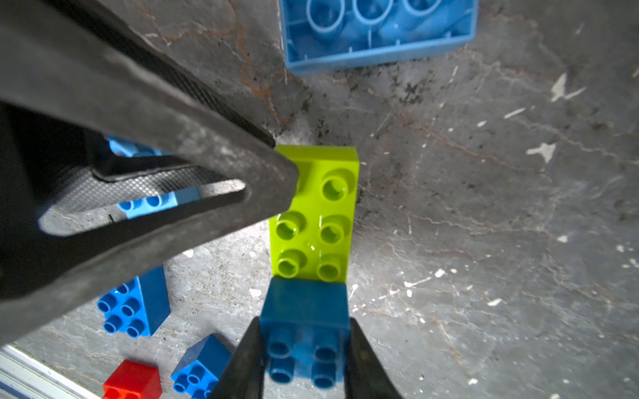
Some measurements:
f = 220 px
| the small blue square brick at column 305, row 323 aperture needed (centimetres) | 3.2 |
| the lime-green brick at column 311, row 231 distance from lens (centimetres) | 8.7 |
